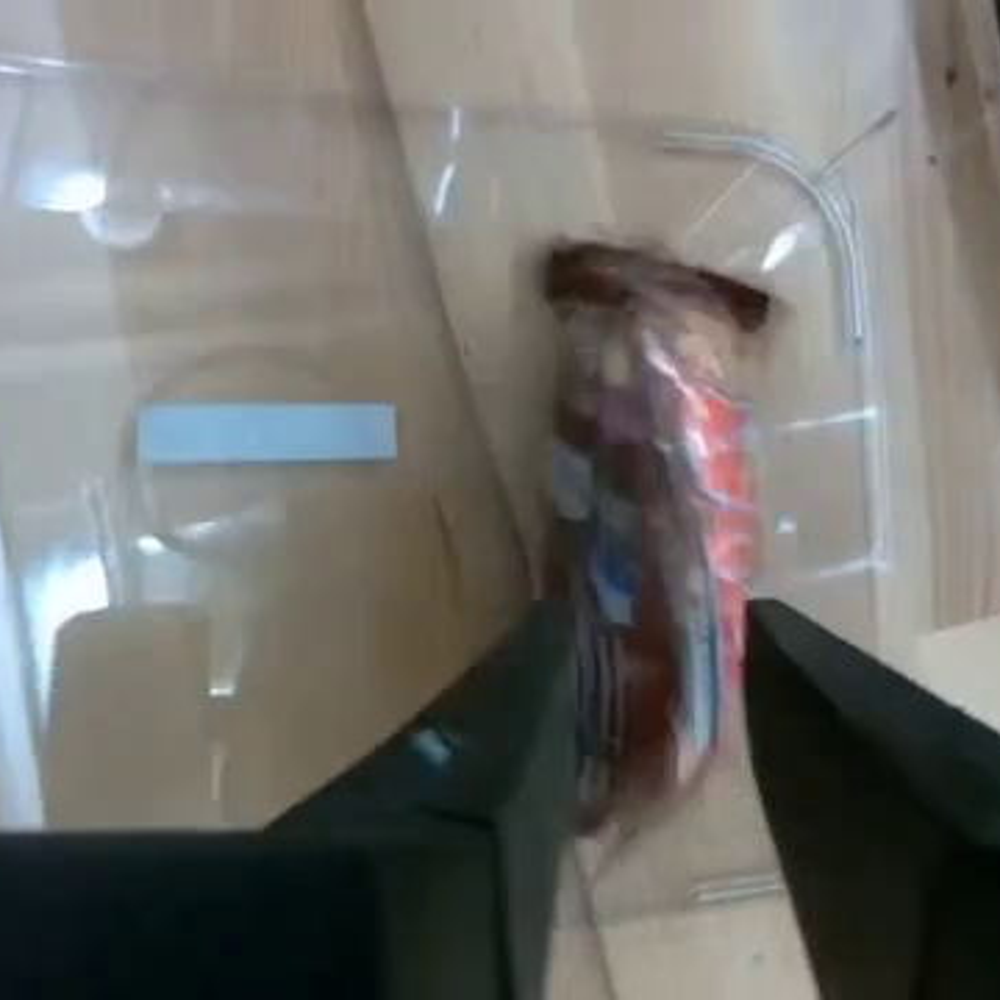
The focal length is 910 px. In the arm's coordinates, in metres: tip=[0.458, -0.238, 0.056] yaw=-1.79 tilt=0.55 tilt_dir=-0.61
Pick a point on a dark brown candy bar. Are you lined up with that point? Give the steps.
Dark brown candy bar: pixel (648, 556)
Going straight down, the gripper lands at: (620, 645)
Offset right in the picture: about 0.003 m
Offset up in the picture: about 0.013 m
Picture right, in the arm's axes = (cos(yaw), sin(yaw)) = (cos(-1.79), sin(-1.79)) = (-0.217, -0.976)
Picture up, in the arm's axes = (-sin(yaw), cos(yaw)) = (0.976, -0.217)
Move = offset right * picture right + offset up * picture up = 0.003 * (-0.217, -0.976) + 0.013 * (0.976, -0.217) = (0.012, -0.006) m
New position = tip + move = (0.458, -0.238) + (0.012, -0.006) = (0.470, -0.244) m
Length of the move = sqrt(0.012^2 + (-0.006)^2) = 0.013 m
Lined up (within 0.02 m)? 0.013 < 0.02, so yes
